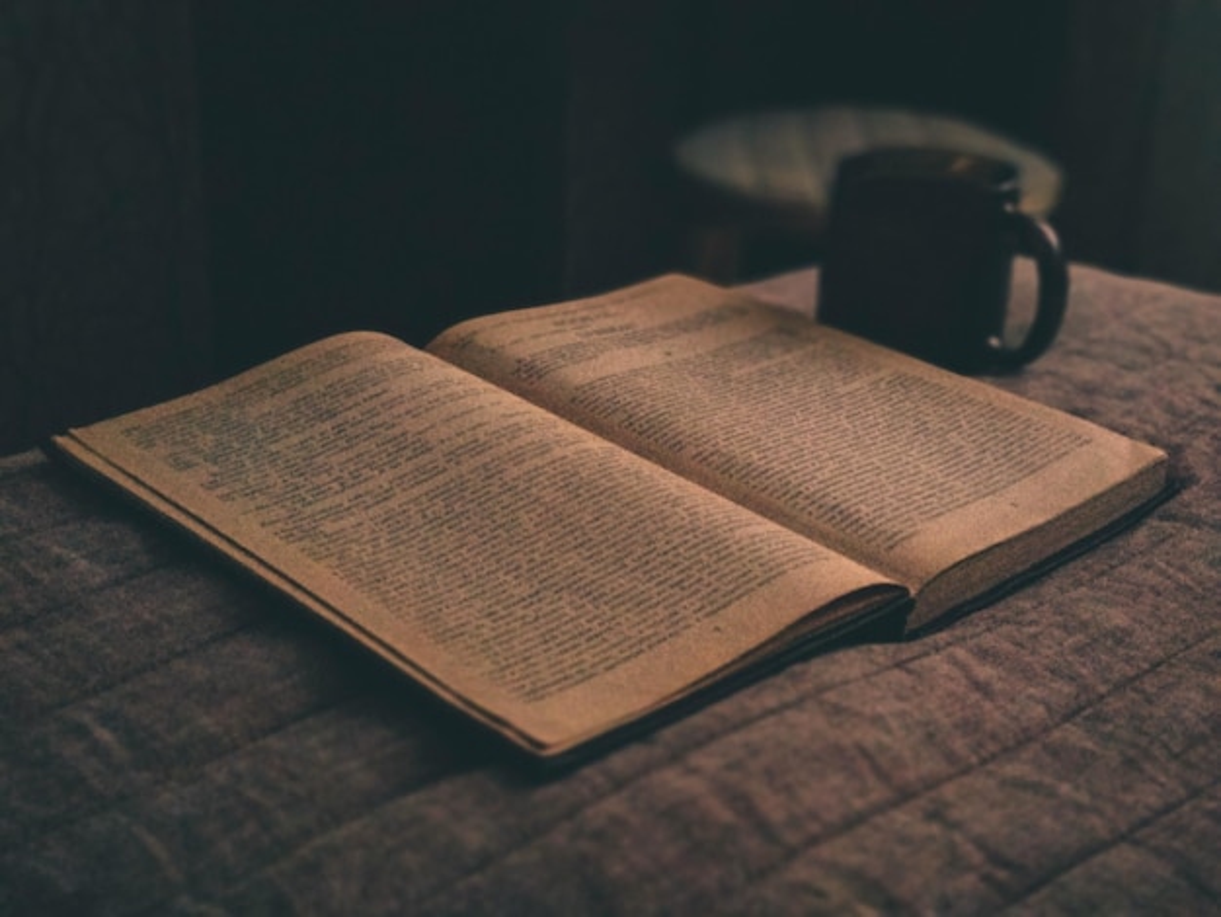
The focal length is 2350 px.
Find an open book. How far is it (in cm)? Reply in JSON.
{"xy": [617, 496], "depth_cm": 73.8}
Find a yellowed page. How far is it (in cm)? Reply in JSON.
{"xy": [471, 533], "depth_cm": 73.0}
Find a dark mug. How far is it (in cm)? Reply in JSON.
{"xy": [937, 258], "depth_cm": 90.4}
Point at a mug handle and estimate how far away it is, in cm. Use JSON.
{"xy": [1048, 293], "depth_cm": 89.7}
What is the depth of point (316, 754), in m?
0.66
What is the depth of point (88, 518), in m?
0.77
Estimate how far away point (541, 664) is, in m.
0.67
